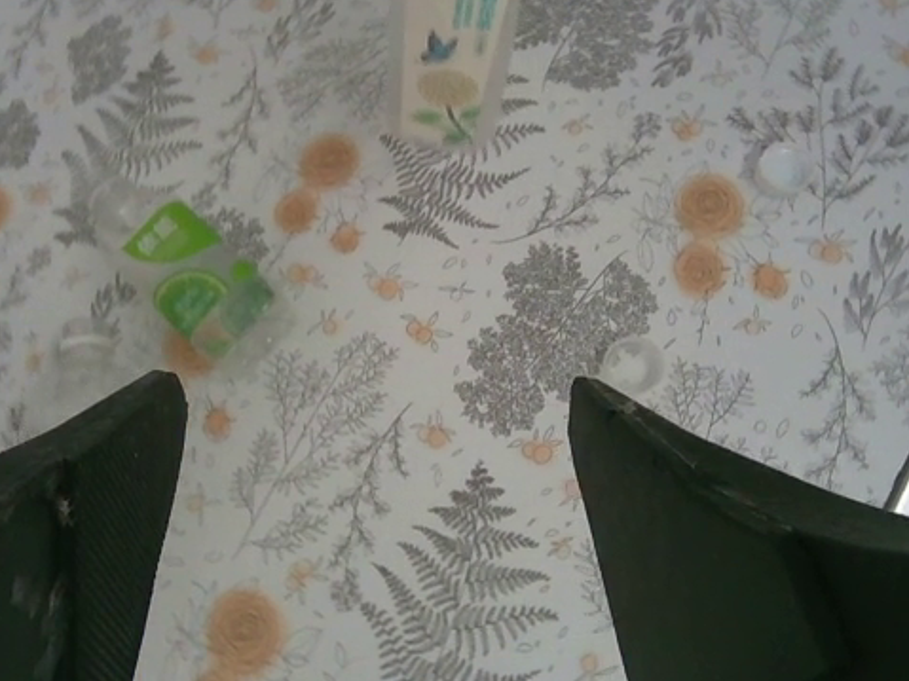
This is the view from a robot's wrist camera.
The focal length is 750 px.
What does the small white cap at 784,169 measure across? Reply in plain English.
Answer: The width of the small white cap at 784,169 is 32 mm.
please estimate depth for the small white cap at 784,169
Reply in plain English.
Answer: The small white cap at 784,169 appears at a camera distance of 432 mm.
